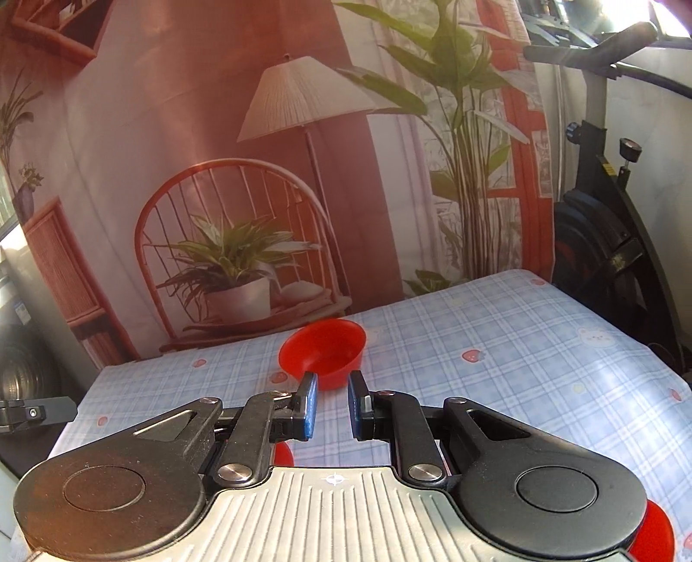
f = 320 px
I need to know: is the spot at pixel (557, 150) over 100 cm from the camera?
No
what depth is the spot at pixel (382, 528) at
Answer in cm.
That's 4.3 cm.
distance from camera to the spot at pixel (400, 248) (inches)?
Estimated at 24.3 in.
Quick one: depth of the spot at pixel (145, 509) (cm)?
Maybe 4.1 cm.
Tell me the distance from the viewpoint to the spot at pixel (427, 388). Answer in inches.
14.2 in or so.
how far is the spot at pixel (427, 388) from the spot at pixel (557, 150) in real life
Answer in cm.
The distance is about 62.3 cm.
